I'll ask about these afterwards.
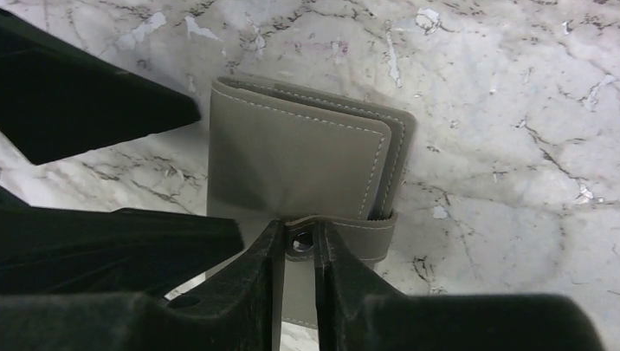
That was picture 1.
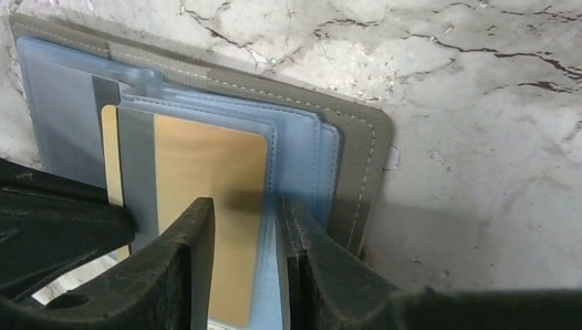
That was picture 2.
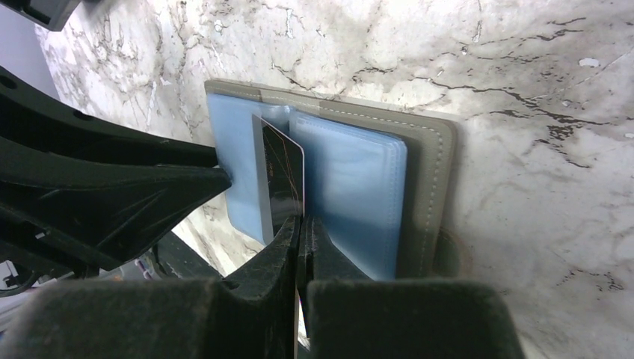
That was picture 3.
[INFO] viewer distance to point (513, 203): 103 millimeters
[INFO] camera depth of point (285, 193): 164 millimeters
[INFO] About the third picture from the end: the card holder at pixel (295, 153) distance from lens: 145 millimeters
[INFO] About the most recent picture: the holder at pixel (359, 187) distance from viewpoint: 131 millimeters
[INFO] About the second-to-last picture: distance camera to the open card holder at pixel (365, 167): 139 millimeters
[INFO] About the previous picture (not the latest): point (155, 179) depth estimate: 161 millimeters
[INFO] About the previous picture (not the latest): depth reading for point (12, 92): 231 millimeters
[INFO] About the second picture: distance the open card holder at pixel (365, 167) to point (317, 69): 31 millimeters
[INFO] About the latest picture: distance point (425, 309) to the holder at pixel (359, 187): 100 millimeters
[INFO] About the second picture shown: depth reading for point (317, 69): 136 millimeters
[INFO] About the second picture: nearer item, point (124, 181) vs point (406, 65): point (406, 65)
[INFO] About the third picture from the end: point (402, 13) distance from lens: 131 millimeters
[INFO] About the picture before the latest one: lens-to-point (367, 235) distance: 147 millimeters
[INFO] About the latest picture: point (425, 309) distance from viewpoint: 32 millimeters
